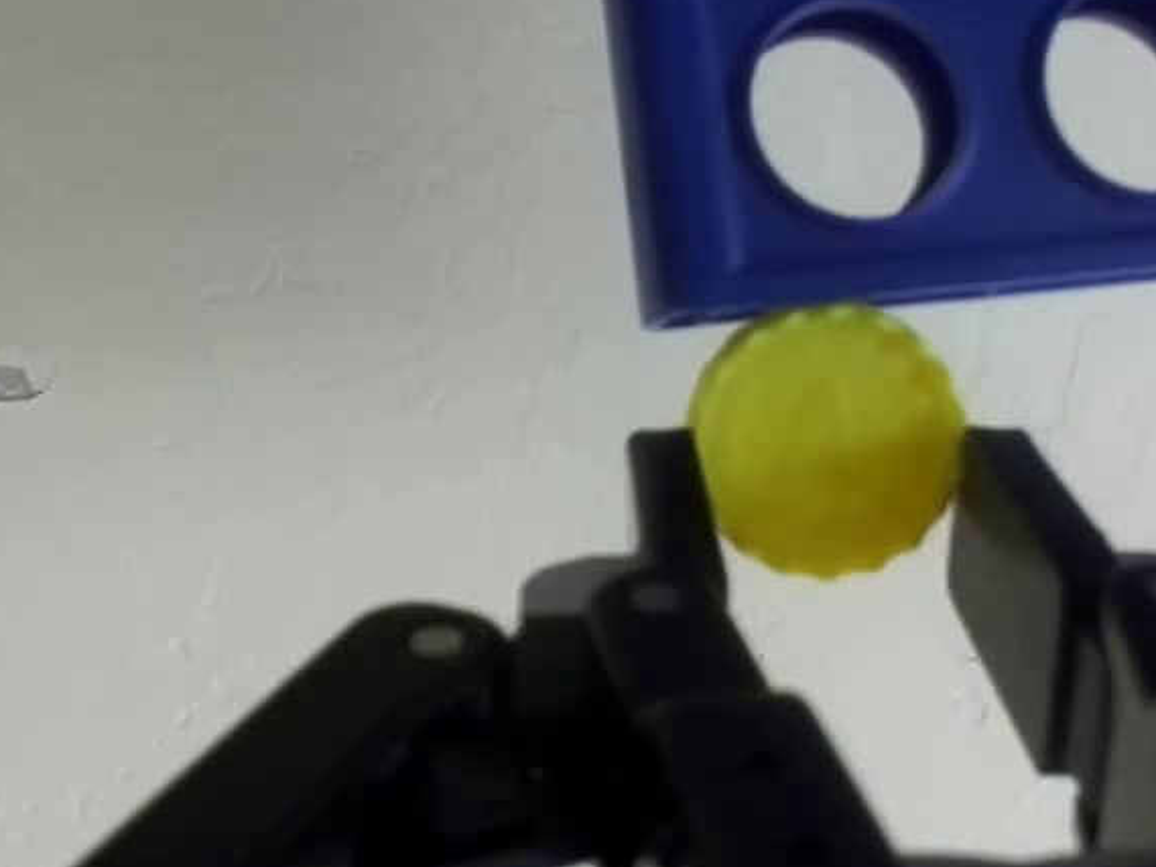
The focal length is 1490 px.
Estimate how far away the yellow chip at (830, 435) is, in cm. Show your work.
Physical size ≈ 3.0 cm
Opposite edges: (796, 312), (868, 570)
Size in the image = sqrt((868 - 796)^2 + (570 - 312)^2) = 268 px
Distance from the camera = focal length * physical size / size in the image = 1490 * 3.0 / 268 = 16.7 cm
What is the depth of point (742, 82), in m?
0.167
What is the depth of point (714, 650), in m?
0.117
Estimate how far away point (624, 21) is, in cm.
16.8
